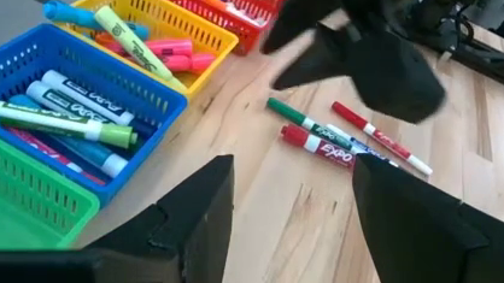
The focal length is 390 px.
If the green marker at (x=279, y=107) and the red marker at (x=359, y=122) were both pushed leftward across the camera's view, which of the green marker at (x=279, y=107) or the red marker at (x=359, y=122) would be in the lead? the green marker
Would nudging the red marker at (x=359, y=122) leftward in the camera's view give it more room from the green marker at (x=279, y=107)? no
